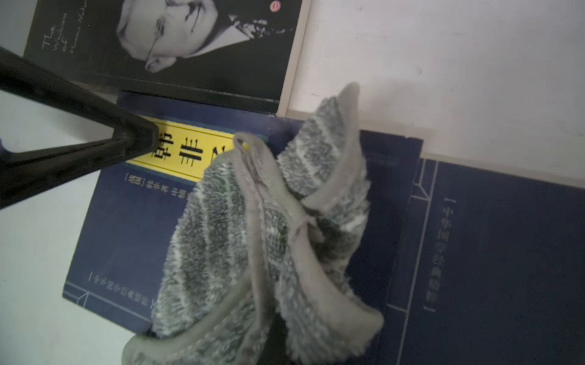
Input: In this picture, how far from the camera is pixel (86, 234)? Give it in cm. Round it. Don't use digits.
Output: thirteen centimetres
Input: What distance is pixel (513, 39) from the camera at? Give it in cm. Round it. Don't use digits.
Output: ten centimetres
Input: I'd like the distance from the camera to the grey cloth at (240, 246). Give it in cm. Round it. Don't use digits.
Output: ten centimetres
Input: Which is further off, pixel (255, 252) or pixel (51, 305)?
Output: pixel (51, 305)
